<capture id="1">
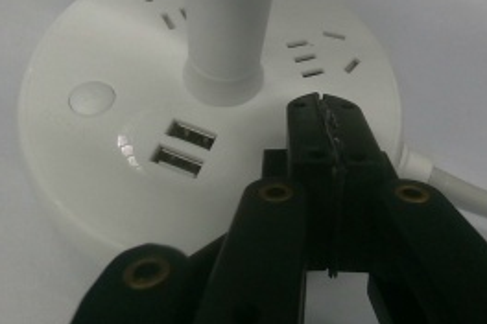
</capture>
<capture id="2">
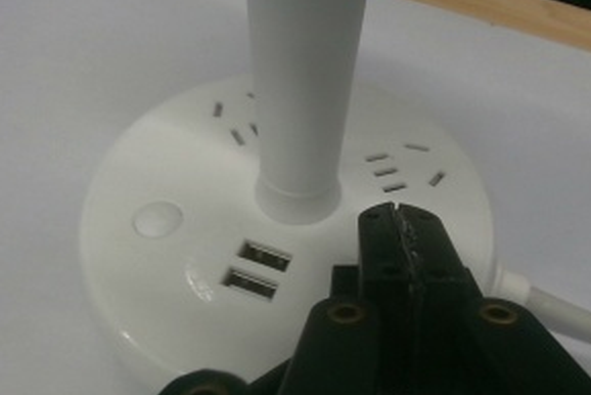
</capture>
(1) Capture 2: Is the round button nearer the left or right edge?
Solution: left
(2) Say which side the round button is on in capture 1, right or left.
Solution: left
